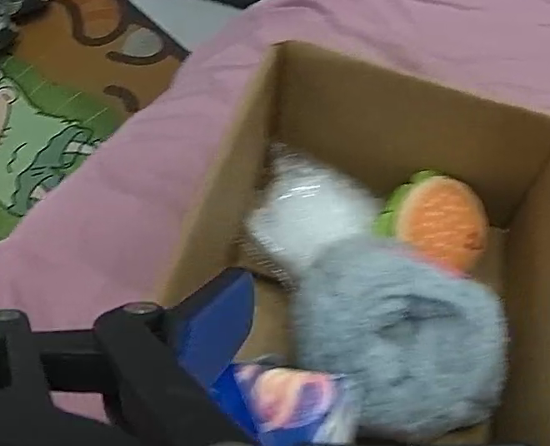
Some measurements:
Prompt: I wonder if the spot at (325, 363) is further away from the camera than the spot at (166, 369).
Response: Yes.

Prompt: Is the spot at (41, 392) in front of the spot at (470, 225), as seen from the camera?
Response: Yes.

Prompt: Q: distance between the spot at (265, 157) and the spot at (530, 121)?
Response: 13.6 cm.

Prompt: Find out if the spot at (469, 271) is farther than 80 cm from the camera
Response: No.

Prompt: How much distance separates the camera from the spot at (265, 157)?
Response: 32.4 cm.

Prompt: How far away from the viewer does the spot at (530, 121) sit?
Response: 27.6 cm.

